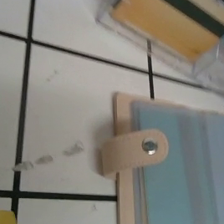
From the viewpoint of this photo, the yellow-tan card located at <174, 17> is 25.7 centimetres away.
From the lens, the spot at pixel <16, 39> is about 21.7 centimetres away.
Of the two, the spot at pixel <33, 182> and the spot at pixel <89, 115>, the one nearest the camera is the spot at pixel <33, 182>.
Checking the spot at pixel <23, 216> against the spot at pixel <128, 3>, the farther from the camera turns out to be the spot at pixel <128, 3>.
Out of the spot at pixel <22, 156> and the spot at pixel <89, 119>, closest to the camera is the spot at pixel <22, 156>.
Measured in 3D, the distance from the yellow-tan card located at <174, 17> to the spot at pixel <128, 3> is 3.8 centimetres.
